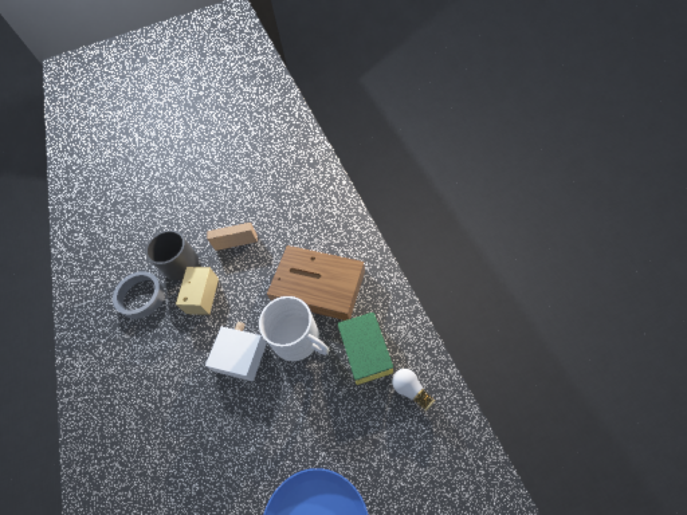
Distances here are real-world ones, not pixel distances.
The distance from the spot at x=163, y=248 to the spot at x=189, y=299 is 5.9 in.
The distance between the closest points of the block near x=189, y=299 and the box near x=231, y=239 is 2.5 in.
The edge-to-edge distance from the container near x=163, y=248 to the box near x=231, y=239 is 1.4 in.
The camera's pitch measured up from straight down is 30 deg.
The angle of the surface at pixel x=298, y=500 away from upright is 90 deg.
